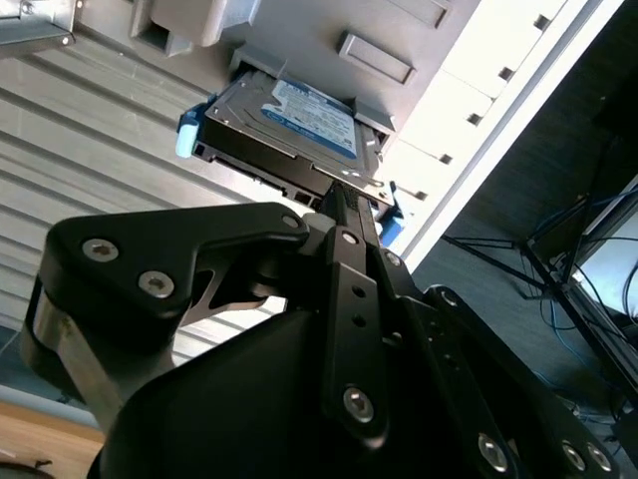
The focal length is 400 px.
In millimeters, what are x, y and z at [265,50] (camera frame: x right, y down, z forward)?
(-39, -141, 296)

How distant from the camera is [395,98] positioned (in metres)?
0.311

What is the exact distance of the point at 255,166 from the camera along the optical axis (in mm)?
190

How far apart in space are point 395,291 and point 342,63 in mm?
243

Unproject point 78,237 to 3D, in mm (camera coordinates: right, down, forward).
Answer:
(-46, 0, 75)

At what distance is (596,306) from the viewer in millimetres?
1063

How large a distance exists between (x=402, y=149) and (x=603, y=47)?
1006 mm

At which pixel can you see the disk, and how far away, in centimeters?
(300, 120), 22.8 centimeters

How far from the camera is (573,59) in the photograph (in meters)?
0.297

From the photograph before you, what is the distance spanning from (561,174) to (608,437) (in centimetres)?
141.9

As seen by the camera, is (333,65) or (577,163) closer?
(333,65)

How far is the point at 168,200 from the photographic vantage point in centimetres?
37.5

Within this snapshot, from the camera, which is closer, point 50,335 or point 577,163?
point 50,335

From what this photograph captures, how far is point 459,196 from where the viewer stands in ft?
1.188

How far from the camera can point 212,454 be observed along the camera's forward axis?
54mm

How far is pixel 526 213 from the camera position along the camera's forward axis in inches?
49.04

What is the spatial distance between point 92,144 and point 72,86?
49 millimetres

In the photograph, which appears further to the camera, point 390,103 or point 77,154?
point 77,154
